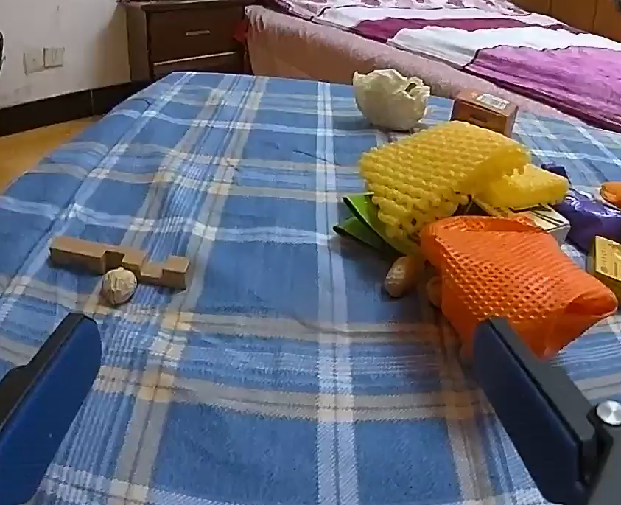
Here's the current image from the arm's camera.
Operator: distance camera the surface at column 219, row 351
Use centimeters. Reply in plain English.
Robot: Roughly 17.9cm.
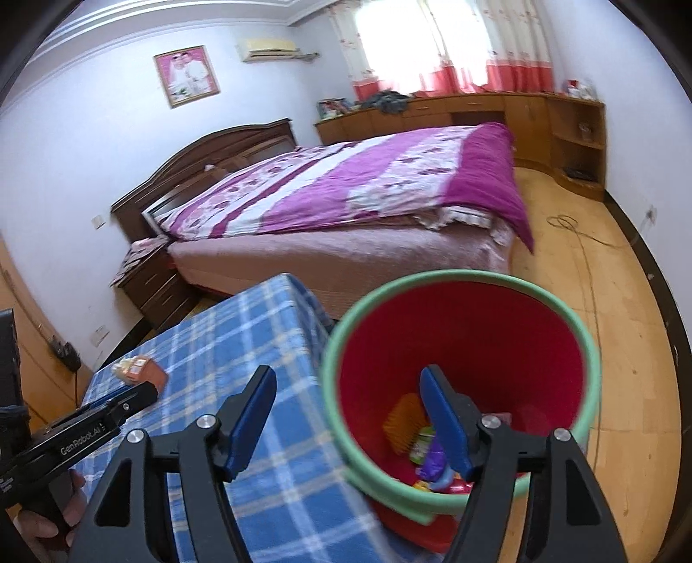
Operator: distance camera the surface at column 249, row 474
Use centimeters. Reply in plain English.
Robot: Roughly 19.6cm.
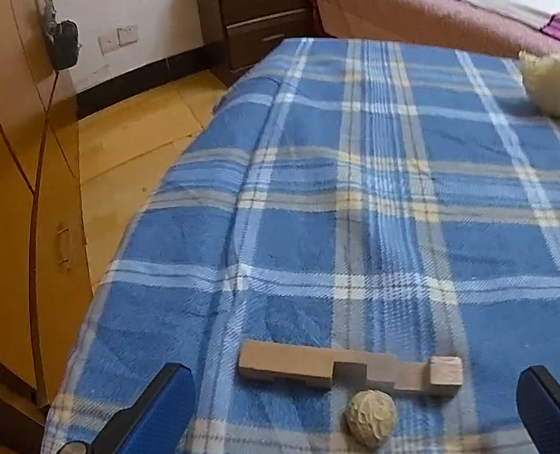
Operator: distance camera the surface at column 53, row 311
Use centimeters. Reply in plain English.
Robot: Roughly 51.1cm.
